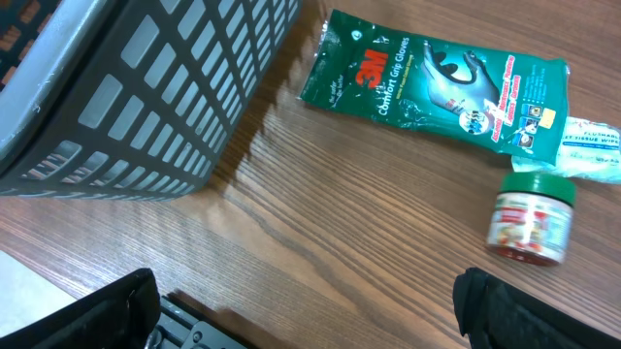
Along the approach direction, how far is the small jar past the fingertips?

About 194 millimeters

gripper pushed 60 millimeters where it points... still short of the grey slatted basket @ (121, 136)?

Yep

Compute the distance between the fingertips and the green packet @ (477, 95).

About 359 millimeters

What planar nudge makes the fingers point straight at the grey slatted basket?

109 millimeters to the left; 13 millimeters up

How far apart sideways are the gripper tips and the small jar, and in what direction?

221 millimeters to the right

